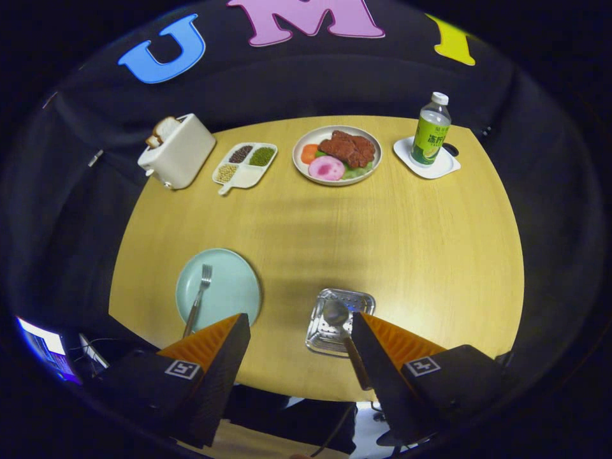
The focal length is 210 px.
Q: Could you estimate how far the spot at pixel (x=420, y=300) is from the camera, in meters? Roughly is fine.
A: 0.30 meters
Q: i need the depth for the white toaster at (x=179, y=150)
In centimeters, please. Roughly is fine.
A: 46 centimeters
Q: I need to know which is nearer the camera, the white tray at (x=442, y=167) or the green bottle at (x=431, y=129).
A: the green bottle
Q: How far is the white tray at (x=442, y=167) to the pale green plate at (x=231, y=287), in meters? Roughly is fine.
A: 0.54 meters
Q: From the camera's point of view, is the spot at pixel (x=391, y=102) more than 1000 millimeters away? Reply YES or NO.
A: NO
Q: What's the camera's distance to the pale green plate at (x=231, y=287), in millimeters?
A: 369 millimeters
